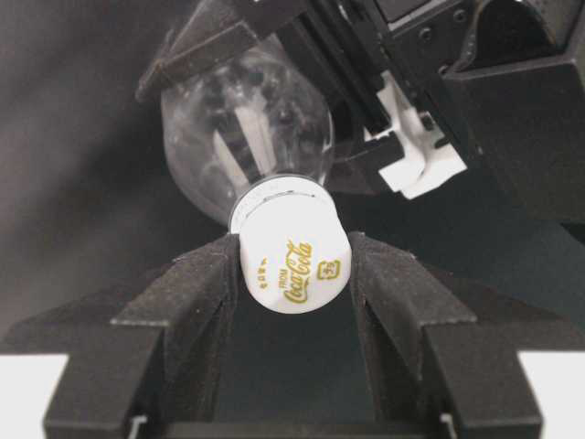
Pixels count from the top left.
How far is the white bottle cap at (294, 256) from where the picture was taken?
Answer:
16.7 cm
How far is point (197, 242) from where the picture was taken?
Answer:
37.9 cm
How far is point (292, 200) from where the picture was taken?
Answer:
17.0 cm
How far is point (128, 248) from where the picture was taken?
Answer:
36.7 cm
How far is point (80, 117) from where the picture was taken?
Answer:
32.2 cm
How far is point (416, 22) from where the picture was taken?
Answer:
20.5 cm
